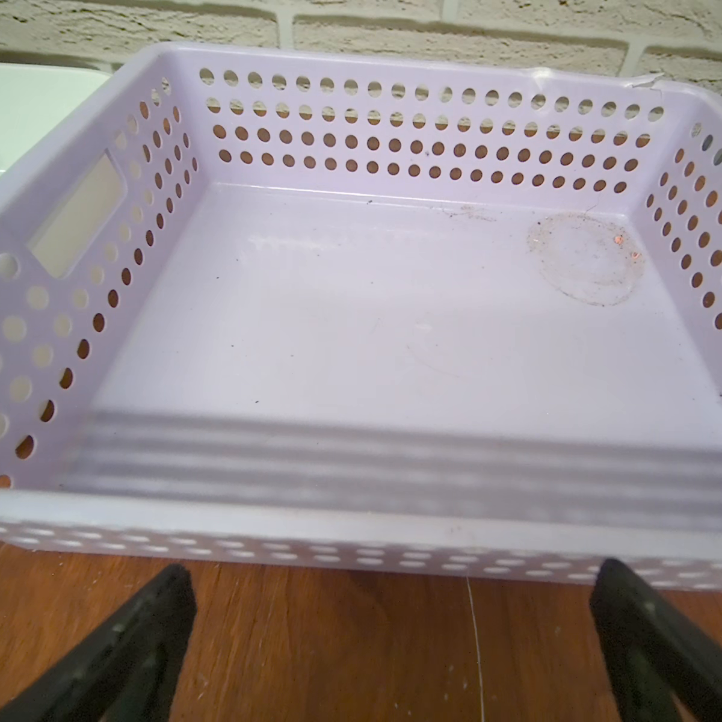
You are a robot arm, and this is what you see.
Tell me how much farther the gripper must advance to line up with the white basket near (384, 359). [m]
0.122 meters

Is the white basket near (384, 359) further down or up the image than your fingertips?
up

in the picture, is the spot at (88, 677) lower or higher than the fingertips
lower

